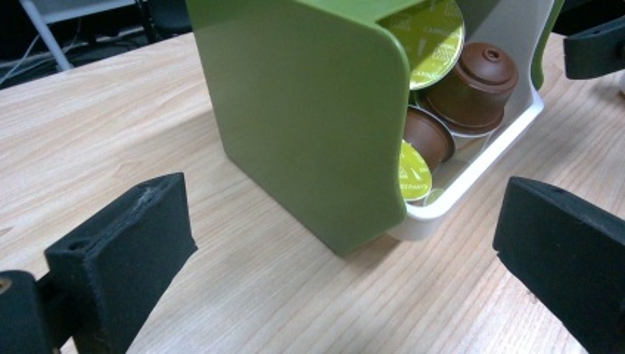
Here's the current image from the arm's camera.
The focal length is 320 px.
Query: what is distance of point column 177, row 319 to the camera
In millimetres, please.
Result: 161 mm
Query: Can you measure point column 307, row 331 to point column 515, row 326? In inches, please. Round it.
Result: 4 in
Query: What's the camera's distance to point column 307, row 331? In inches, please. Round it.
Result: 6 in
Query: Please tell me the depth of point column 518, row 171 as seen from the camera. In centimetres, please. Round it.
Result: 23 cm
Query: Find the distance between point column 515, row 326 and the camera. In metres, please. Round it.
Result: 0.16 m
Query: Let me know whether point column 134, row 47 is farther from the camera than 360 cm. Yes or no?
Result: no
